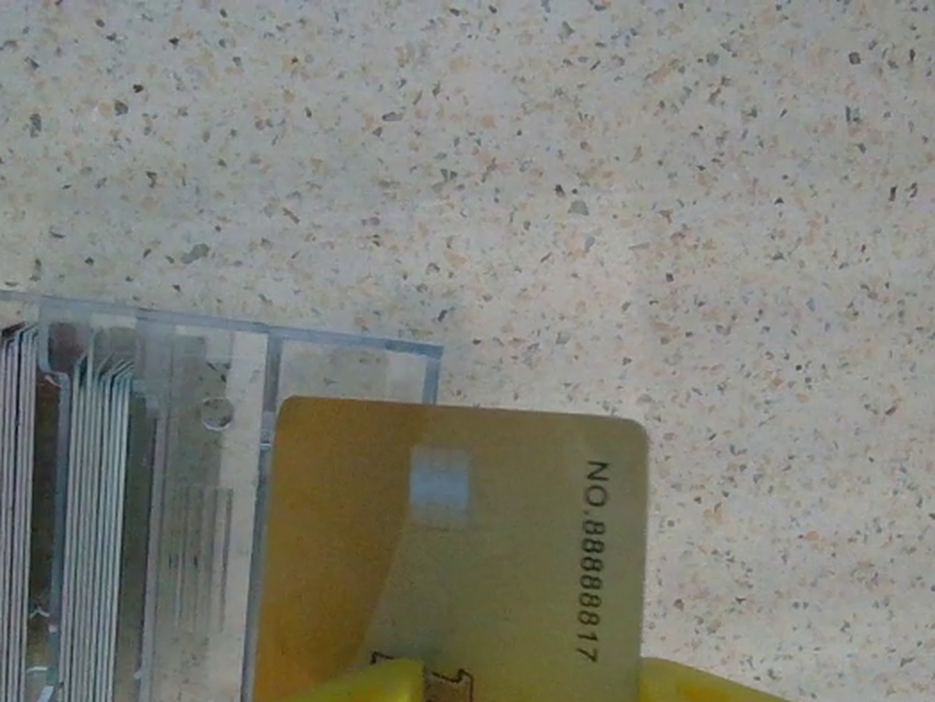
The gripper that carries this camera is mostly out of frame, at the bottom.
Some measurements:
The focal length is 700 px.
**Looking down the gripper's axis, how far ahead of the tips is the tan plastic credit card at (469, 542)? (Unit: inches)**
0.3 in

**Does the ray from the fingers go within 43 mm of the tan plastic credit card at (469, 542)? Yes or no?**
yes

